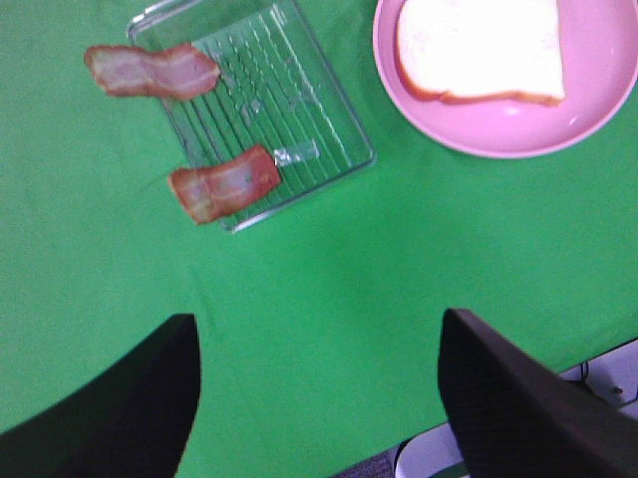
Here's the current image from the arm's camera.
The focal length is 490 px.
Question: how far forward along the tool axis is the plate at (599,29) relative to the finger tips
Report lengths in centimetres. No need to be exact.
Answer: The plate at (599,29) is 34 centimetres ahead.

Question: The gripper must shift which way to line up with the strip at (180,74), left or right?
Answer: Going by the photo, left.

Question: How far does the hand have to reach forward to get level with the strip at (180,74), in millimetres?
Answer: 349 millimetres.

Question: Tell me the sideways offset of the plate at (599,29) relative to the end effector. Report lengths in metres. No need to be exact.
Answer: It comes to 0.24 metres to the right.

